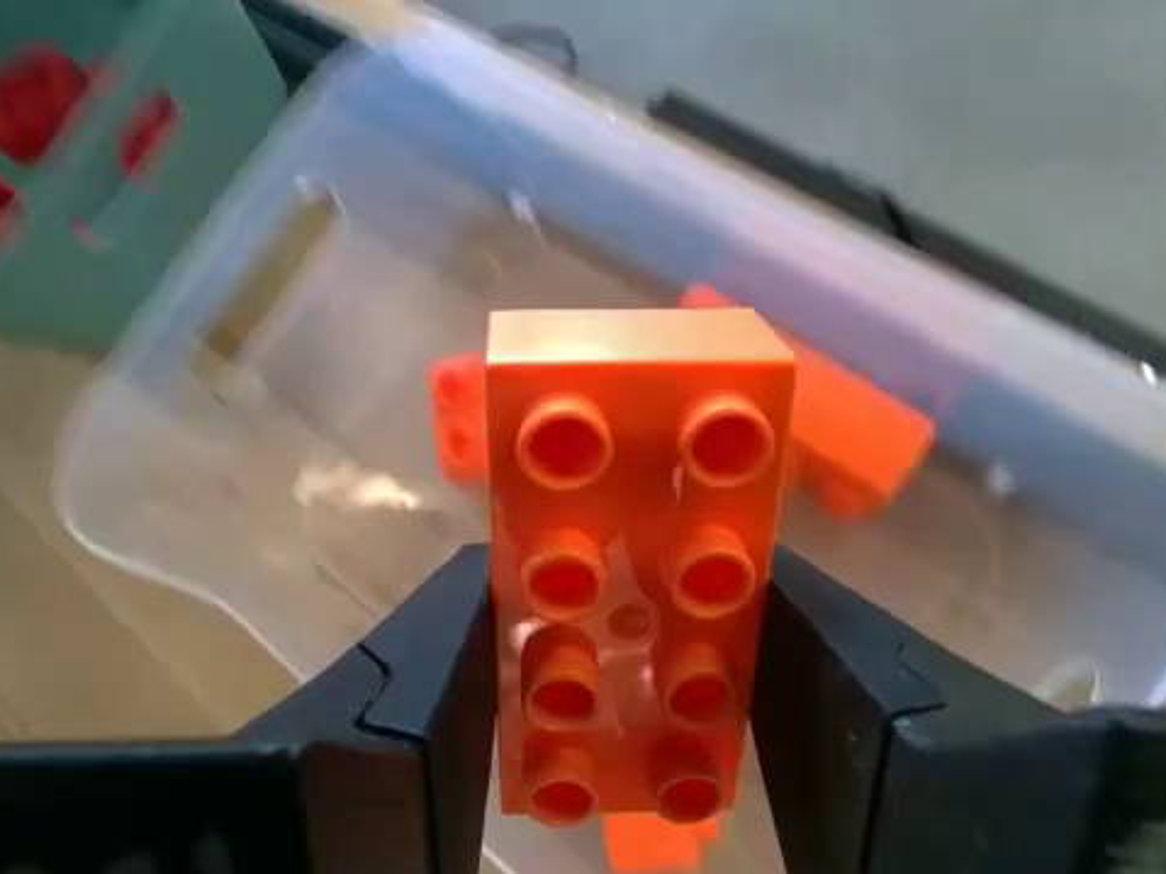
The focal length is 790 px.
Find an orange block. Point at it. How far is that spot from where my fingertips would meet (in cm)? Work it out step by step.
Where the fingertips would meet: at (612, 576), depth ≈ 10.9 cm
Orange block: at (638, 561), depth ≈ 8.4 cm
Ahead = object depth - fingertip depth = 8.4 - 10.9 = -2.5 cm
Right of the fingertips ≈ 0.0 cm
Down from the fingertips ≈ -0.6 cm
Total distance = sqrt(ahead^2 + right^2 + down^2) = sqrt((-2.5)^2 + 0.0^2 + (-0.6)^2) = 2.6 cm
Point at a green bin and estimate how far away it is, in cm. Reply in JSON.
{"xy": [10, 122], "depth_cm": 28.8}
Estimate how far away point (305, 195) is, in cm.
19.6
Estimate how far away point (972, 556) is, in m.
0.198
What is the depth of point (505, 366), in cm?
7.7
